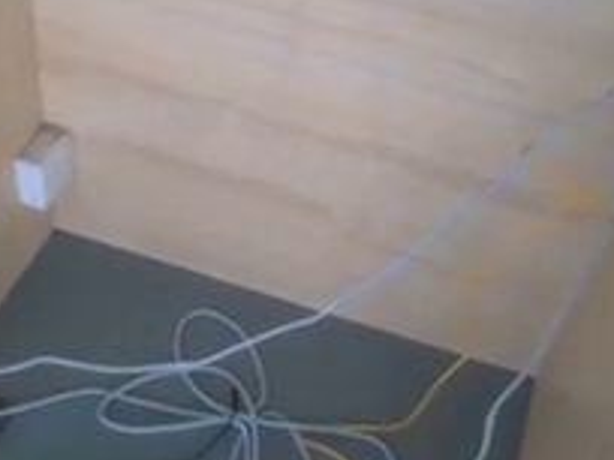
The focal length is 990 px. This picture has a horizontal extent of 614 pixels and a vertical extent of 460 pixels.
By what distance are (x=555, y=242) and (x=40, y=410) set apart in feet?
2.149

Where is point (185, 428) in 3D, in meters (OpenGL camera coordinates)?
(-0.148, -0.249, -1.236)

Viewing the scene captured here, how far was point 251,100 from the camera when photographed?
1.174 metres

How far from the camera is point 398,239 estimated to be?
125.5cm

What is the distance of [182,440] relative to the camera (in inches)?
48.33

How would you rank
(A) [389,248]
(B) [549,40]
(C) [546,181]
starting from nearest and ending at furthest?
(B) [549,40]
(C) [546,181]
(A) [389,248]

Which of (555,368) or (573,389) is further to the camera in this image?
(555,368)

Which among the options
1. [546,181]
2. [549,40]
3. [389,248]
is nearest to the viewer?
[549,40]

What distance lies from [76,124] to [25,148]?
0.234ft

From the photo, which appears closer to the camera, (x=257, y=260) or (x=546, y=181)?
(x=546, y=181)

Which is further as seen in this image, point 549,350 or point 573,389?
point 549,350

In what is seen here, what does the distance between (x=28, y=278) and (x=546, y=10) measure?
754 millimetres

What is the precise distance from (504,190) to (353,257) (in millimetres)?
223

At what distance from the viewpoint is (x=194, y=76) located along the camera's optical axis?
1.175m

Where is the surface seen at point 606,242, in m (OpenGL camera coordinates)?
(0.341, -0.016, -1.166)

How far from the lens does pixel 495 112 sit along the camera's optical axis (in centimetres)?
109.7

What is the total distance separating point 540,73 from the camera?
1.049 metres

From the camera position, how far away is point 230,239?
52.48 inches

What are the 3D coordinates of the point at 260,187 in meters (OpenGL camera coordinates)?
(-0.054, 0.050, -1.260)

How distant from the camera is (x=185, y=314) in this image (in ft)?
4.405

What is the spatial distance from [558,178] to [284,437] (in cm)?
45.0

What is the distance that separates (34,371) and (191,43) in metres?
0.460

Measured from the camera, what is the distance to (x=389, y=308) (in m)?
1.340
